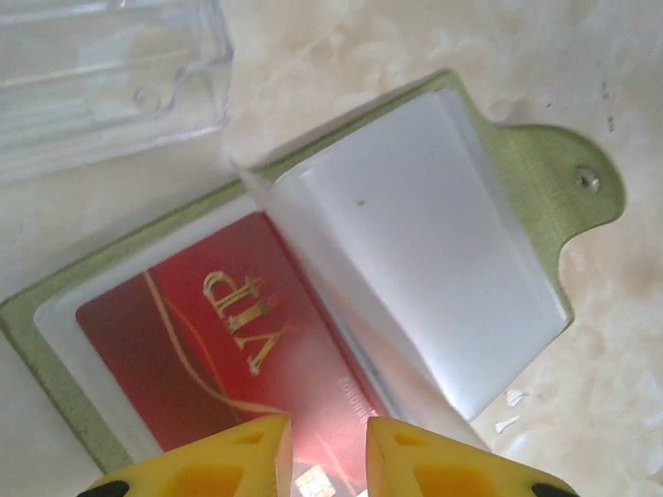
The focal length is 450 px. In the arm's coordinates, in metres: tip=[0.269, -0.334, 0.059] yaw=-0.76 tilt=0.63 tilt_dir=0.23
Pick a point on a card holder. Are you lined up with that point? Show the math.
Card holder: pixel (543, 170)
Spot straight below the gripper: (288, 407)
Error right in the image ≈ 0.104 m
Error up in the image ≈ 0.081 m
Image right, in the arm's axes = (cos(yaw), sin(yaw)) = (cos(-0.76), sin(-0.76)) = (0.725, -0.689)
Image up, in the arm's axes = (-sin(yaw), cos(yaw)) = (0.689, 0.725)
Move = error right * image right + error up * image up = 0.104 * (0.725, -0.689) + 0.081 * (0.689, 0.725) = (0.131, -0.013) m
Goal = tip + move = (0.269, -0.334) + (0.131, -0.013) = (0.400, -0.347) m
Length of the move = sqrt(0.131^2 + (-0.013)^2) = 0.132 m
Lined up (within 0.02 m)? 0.132 >= 0.02, so no
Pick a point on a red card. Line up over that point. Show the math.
Red card: pixel (198, 328)
Spot straight below the gripper: (288, 407)
Error right in the image ≈ -0.024 m
Error up in the image ≈ 0.023 m
Image right, in the arm's axes = (cos(yaw), sin(yaw)) = (cos(-0.76), sin(-0.76)) = (0.725, -0.689)
Image up, in the arm's axes = (-sin(yaw), cos(yaw)) = (0.689, 0.725)
Move = error right * image right + error up * image up = -0.024 * (0.725, -0.689) + 0.023 * (0.689, 0.725) = (-0.002, 0.033) m
Goal = tip + move = (0.269, -0.334) + (-0.002, 0.033) = (0.267, -0.301) m
Length of the move = sqrt((-0.002)^2 + 0.033^2) = 0.033 m
Lined up before moving (within 0.02 m)? 0.033 >= 0.02, so no
